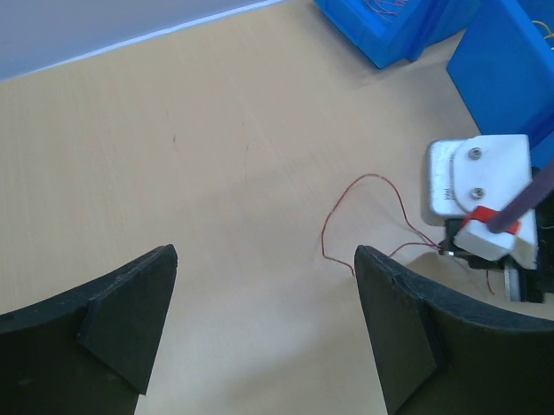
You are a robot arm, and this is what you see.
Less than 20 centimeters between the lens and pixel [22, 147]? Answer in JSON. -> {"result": false}
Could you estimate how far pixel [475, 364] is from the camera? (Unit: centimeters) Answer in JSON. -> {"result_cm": 6.1}
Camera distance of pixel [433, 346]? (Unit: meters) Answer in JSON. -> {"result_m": 0.077}
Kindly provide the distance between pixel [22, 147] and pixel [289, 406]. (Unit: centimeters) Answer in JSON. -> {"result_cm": 37.4}
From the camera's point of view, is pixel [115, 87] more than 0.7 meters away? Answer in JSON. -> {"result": false}
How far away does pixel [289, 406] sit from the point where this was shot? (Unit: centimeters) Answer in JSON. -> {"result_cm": 27.4}
